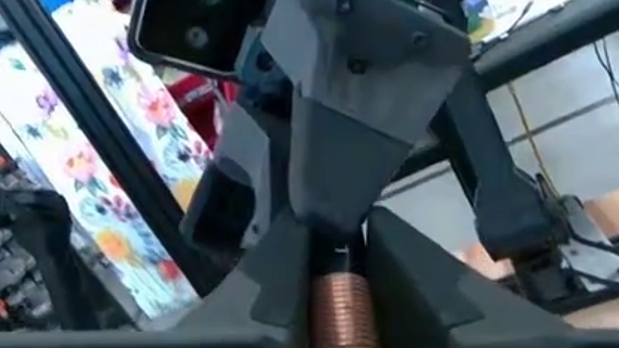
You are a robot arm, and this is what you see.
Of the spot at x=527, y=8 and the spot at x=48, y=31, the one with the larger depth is the spot at x=527, y=8.
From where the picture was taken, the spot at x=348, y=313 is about 89 mm away.
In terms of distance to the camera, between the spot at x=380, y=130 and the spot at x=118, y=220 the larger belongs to the spot at x=118, y=220.
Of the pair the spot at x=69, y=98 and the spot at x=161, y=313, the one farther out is the spot at x=161, y=313.
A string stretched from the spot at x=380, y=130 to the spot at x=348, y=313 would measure 61 mm.
